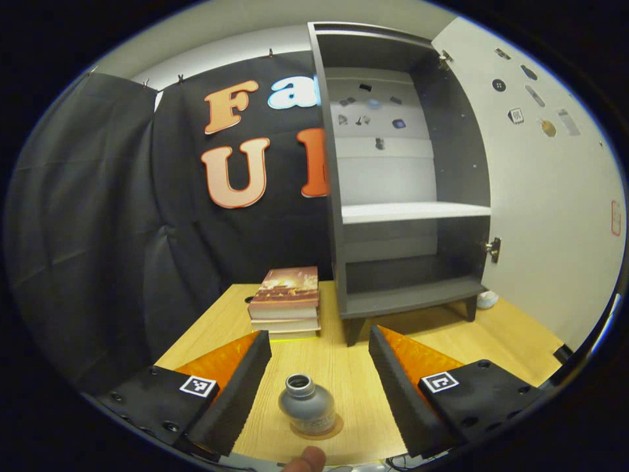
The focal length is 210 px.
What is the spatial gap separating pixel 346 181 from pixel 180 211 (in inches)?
31.49

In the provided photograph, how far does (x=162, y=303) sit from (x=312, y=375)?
84.0cm

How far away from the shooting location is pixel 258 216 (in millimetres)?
888

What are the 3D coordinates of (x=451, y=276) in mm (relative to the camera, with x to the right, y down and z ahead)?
(378, 125, 486)

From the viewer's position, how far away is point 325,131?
13.41 inches

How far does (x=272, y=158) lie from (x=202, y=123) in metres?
0.47

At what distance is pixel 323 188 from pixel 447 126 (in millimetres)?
554

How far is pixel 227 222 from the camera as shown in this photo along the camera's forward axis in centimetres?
91.3

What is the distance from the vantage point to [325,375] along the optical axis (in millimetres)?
367

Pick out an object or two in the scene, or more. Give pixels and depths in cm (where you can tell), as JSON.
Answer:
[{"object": "cabinet", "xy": [401, 196], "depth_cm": 67.5}, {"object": "bottle", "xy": [307, 404]}, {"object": "coaster", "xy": [335, 429]}, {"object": "counter", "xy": [348, 367], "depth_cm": 38.8}]

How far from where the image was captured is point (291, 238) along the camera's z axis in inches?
35.53

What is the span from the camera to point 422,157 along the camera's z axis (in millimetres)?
639

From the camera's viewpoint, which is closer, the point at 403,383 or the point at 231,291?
the point at 403,383

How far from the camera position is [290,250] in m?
0.91

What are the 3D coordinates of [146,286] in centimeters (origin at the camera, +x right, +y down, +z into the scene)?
(-77.9, 26.0, 72.1)

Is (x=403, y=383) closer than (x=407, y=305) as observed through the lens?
Yes

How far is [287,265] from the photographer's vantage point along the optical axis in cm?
93.4

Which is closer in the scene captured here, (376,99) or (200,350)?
(200,350)
